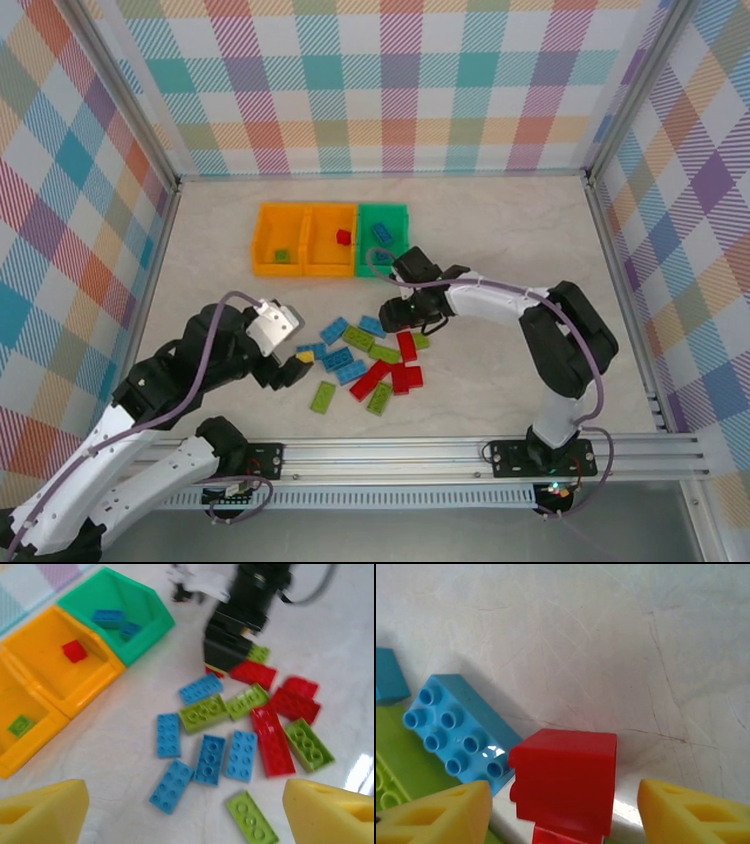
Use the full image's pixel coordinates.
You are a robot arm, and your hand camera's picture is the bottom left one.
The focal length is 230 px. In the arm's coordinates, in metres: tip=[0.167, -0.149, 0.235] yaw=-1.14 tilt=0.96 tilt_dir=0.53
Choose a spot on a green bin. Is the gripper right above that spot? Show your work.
Green bin: at (145, 619)
Going straight down, the gripper lands at: (210, 815)
Gap right in the image ≈ -0.106 m
Gap up in the image ≈ 0.354 m
Image right, in the arm's axes = (cos(yaw), sin(yaw)) = (cos(-1.14), sin(-1.14)) = (0.418, -0.909)
Image up, in the arm's axes = (-sin(yaw), cos(yaw)) = (0.909, 0.418)
Move = gap right * image right + gap up * image up = -0.106 * (0.418, -0.909) + 0.354 * (0.909, 0.418) = (0.277, 0.244) m
Goal = tip + move = (0.167, -0.149) + (0.277, 0.244) = (0.444, 0.095) m
Length of the move = sqrt(0.277^2 + 0.244^2) = 0.369 m
Lined up (within 0.02 m)? 0.369 >= 0.02, so no
